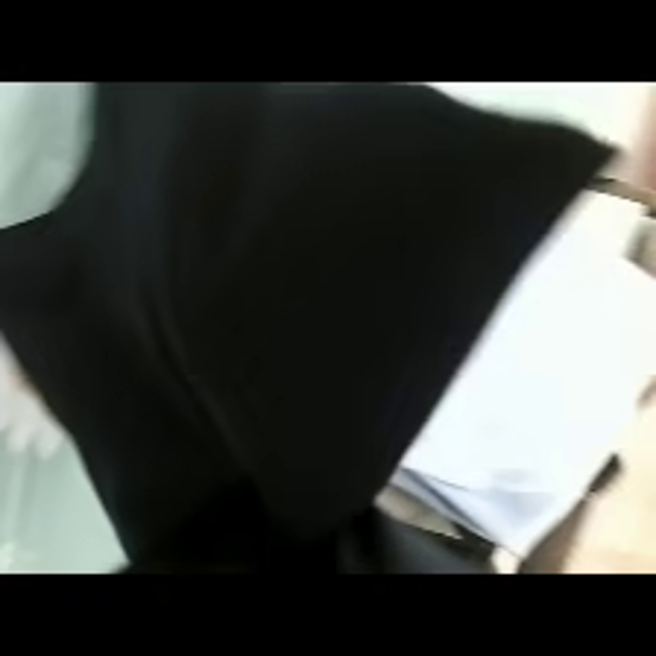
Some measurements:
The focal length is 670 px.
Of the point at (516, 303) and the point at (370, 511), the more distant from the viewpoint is the point at (516, 303).
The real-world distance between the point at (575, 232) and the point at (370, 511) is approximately 33.8 cm.
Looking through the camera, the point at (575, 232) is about 43.4 cm away.
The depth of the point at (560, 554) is 46.9 cm.
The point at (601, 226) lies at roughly 43.2 cm from the camera.
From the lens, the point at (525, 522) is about 46.6 cm away.
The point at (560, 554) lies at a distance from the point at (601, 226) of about 22.4 cm.
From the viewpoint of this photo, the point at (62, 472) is 48.1 cm away.
